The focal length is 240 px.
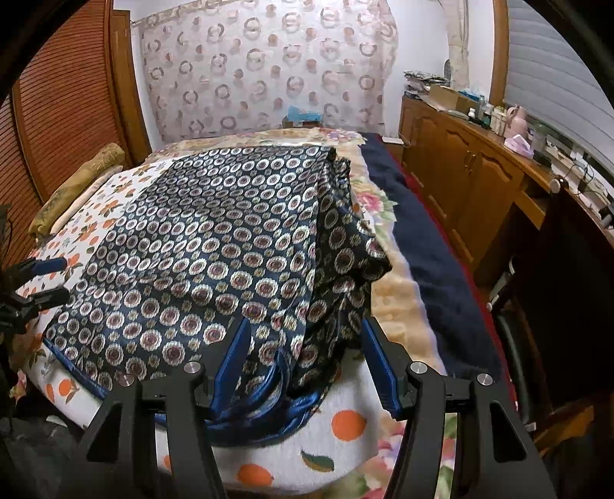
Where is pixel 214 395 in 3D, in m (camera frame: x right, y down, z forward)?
(-0.028, 0.042, 0.063)

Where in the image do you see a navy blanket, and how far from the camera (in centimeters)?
(423, 238), 61.2 centimeters

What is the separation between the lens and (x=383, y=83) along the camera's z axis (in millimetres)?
1477

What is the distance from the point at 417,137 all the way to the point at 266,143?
115.9 centimetres

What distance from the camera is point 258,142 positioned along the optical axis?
3.839 feet

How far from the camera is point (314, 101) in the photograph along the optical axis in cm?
165.4

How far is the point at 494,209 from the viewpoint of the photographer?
2.716ft

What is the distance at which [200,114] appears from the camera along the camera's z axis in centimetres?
167.8

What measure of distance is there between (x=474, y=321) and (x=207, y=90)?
2.28m

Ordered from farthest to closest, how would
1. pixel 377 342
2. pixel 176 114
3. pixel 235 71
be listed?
pixel 176 114 > pixel 235 71 > pixel 377 342

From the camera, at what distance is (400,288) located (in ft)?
1.66

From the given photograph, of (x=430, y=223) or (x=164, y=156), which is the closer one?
(x=430, y=223)

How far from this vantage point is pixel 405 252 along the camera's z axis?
0.58 meters

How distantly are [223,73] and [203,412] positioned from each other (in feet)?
7.24

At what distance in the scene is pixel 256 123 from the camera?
5.856 feet

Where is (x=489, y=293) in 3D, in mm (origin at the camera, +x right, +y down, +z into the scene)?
(1018, 171, 1027)

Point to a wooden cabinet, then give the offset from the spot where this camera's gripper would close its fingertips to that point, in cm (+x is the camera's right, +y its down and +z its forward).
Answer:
(461, 161), offset (85.8, -59.0, 89.9)

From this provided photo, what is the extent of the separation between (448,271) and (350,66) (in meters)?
1.80

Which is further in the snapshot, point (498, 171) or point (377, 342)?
point (498, 171)
